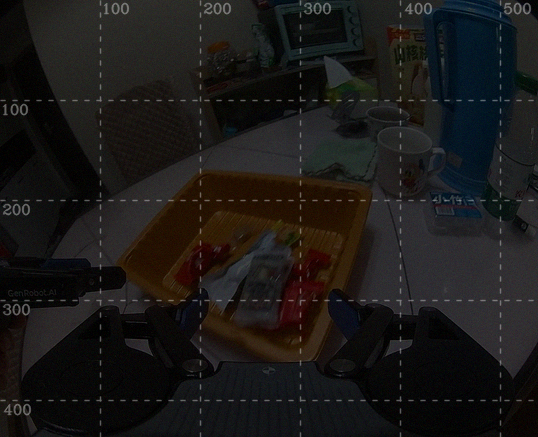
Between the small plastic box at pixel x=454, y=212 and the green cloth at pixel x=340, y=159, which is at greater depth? green cloth
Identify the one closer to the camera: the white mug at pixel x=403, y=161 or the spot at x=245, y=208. white mug at pixel x=403, y=161
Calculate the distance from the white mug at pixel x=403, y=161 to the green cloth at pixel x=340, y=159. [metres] 0.123
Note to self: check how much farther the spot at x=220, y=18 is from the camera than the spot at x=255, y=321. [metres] 0.710
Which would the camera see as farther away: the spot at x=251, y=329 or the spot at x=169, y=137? spot at x=169, y=137
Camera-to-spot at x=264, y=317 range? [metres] 0.224
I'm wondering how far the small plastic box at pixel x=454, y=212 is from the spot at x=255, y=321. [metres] 0.279
